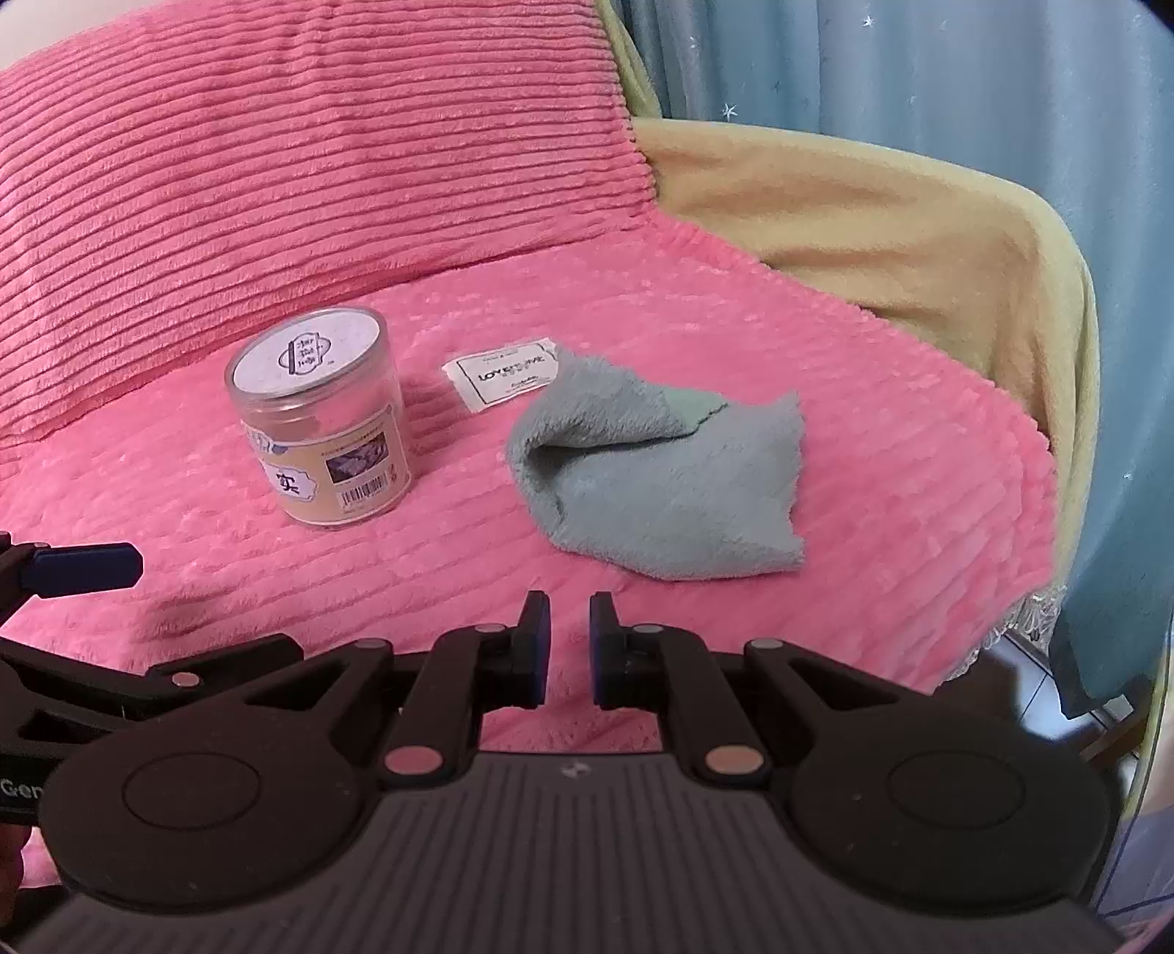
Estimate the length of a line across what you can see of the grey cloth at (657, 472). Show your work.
Actual size ≈ 13.6 cm
Edge pixels: (508, 444), (793, 499)
Size in pixels = √((793 − 508)² + (499 − 444)²) = 290 px
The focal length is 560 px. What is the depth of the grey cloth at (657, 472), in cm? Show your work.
Depth = focal length × actual size / size in pixels = 560 × 13.6 / 290 = 26.3 cm
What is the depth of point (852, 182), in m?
0.398
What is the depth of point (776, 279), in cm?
50.7
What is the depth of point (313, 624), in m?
0.221
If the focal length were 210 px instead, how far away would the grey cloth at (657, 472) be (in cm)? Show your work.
Depth = focal length × actual size / size in pixels = 210 × 13.6 / 290 = 9.8 cm
